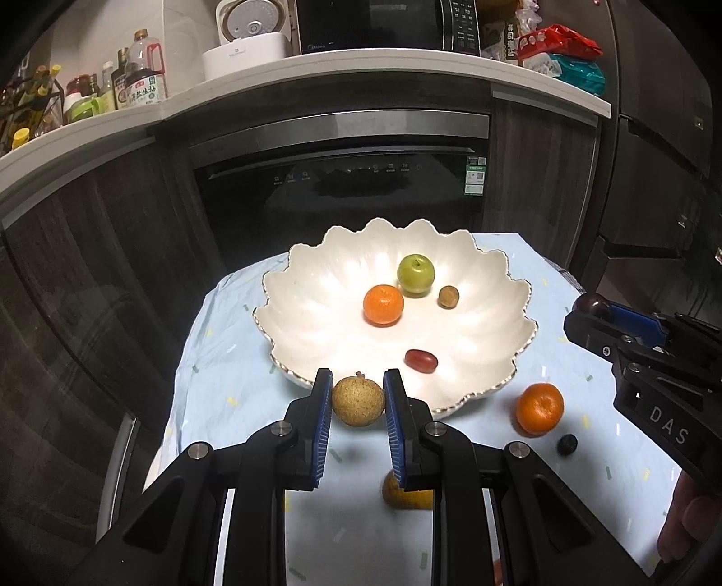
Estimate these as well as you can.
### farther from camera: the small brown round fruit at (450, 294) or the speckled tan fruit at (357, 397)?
The small brown round fruit

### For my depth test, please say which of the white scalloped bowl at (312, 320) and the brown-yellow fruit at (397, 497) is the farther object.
The white scalloped bowl

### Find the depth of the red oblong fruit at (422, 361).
Roughly 256 mm

